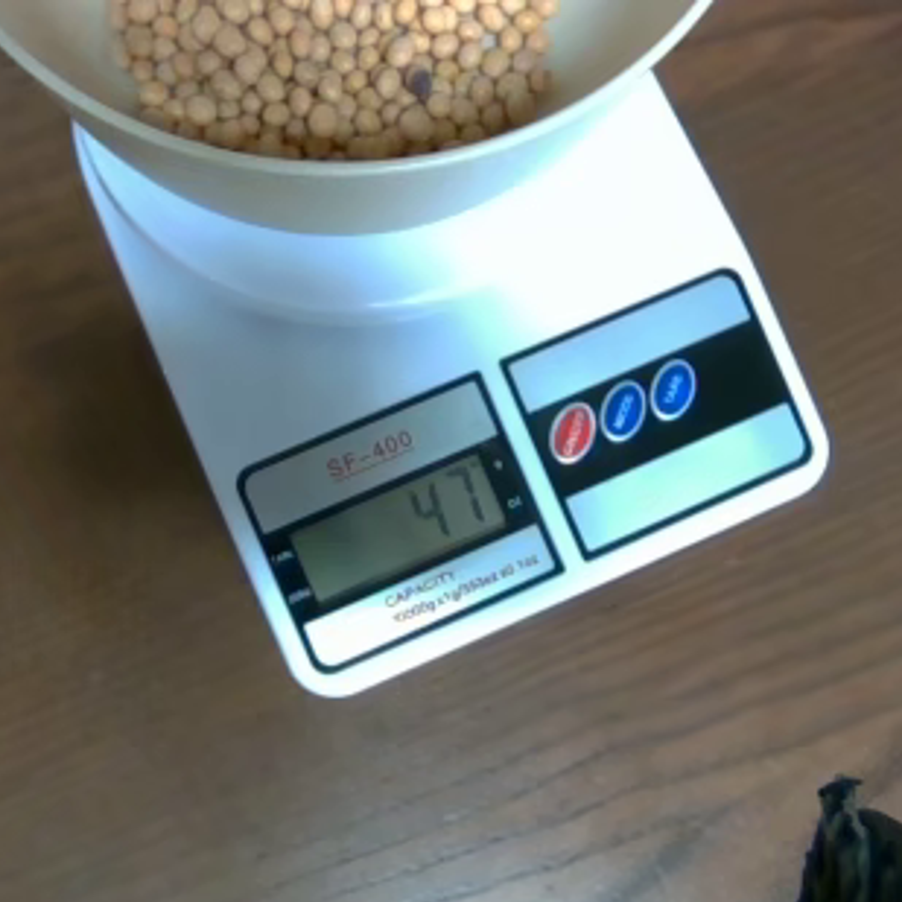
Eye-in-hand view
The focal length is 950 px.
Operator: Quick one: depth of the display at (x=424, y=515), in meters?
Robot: 0.24 m
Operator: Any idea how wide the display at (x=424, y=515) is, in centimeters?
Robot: 2 cm
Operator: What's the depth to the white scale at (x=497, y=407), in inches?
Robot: 10 in
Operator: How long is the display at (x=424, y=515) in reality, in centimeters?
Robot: 5 cm
